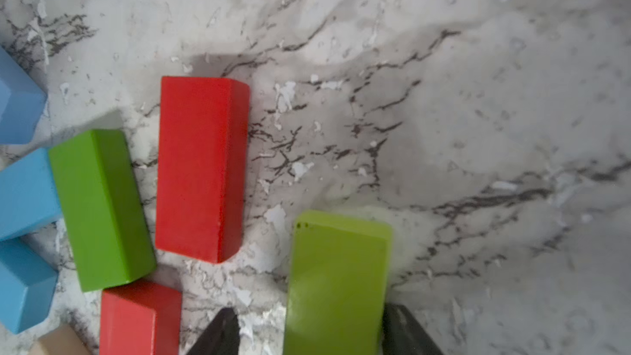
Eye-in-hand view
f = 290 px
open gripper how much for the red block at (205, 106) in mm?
32 millimetres

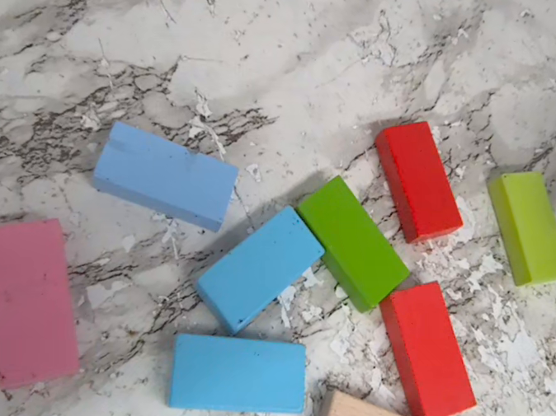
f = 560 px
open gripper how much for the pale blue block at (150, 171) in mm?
30 millimetres

